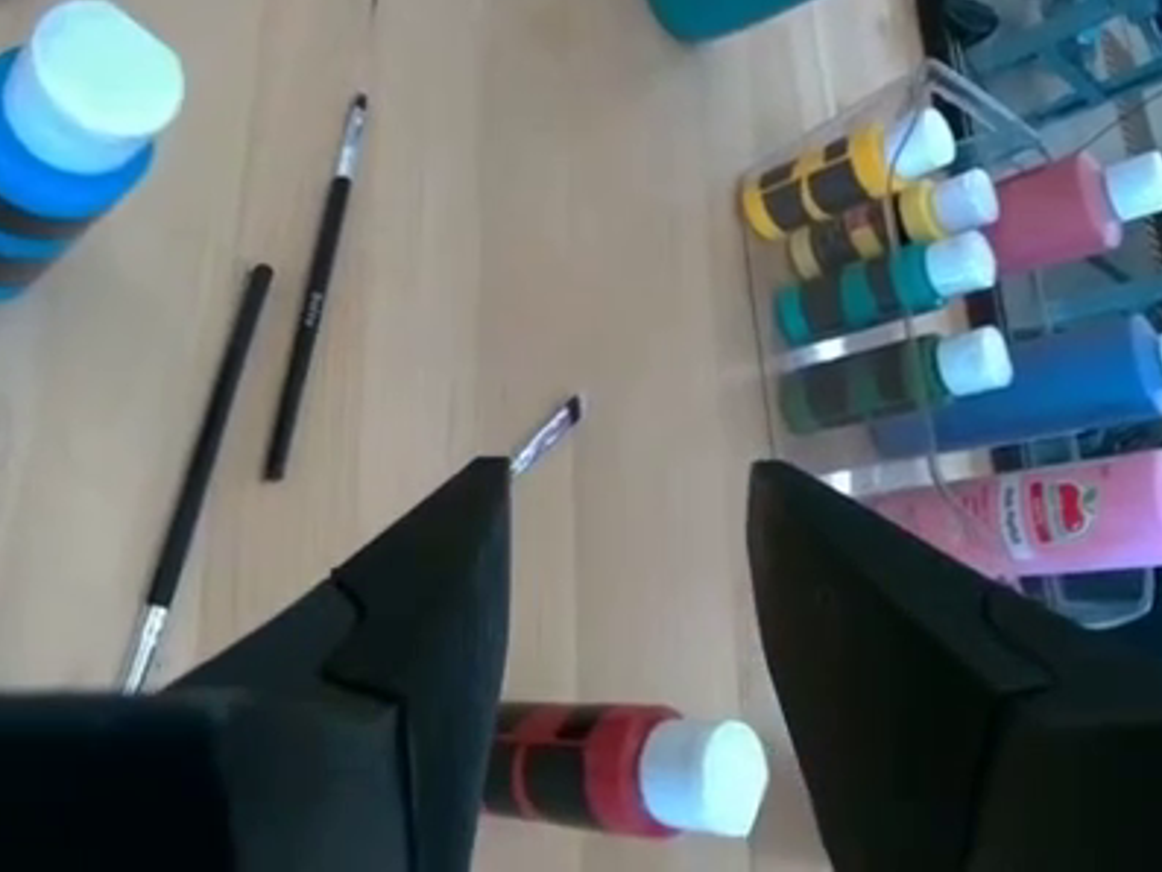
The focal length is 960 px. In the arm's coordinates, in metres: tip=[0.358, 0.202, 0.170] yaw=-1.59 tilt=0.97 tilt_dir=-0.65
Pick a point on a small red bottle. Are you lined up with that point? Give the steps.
Small red bottle: at (636, 771)
Spot straight below the gripper: (117, 613)
Gap right in the image ≈ 0.113 m
Gap up in the image ≈ -0.037 m
Image right, in the arm's axes = (cos(yaw), sin(yaw)) = (cos(-1.59), sin(-1.59)) = (-0.019, -1.000)
Image up, in the arm's axes = (-sin(yaw), cos(yaw)) = (1.000, -0.019)
Move = gap right · image right + gap up · image up = 0.113 · (-0.019, -1.000) + (-0.037) · (1.000, -0.019) = (-0.039, -0.112) m
Target = tip + move = (0.358, 0.202) + (-0.039, -0.112) = (0.319, 0.090) m
Length of the move = √((-0.039)² + (-0.112)²) = 0.119 m
Lined up (within 0.02 m)? 0.119 ≥ 0.02, so no
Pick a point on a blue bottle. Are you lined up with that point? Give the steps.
Blue bottle: at (1104, 373)
Spot straight below the gripper: (117, 613)
Gap right in the image ≈ 0.383 m
Gap up in the image ≈ 0.123 m
Image right, in the arm's axes = (cos(yaw), sin(yaw)) = (cos(-1.59), sin(-1.59)) = (-0.019, -1.000)
Image up, in the arm's axes = (-sin(yaw), cos(yaw)) = (1.000, -0.019)
Move = gap right · image right + gap up · image up = 0.383 · (-0.019, -1.000) + 0.123 · (1.000, -0.019) = (0.116, -0.385) m
Target = tip + move = (0.358, 0.202) + (0.116, -0.385) = (0.474, -0.183) m
Length of the move = √(0.116² + (-0.385)²) = 0.402 m
Lined up (within 0.02 m)? 0.402 ≥ 0.02, so no
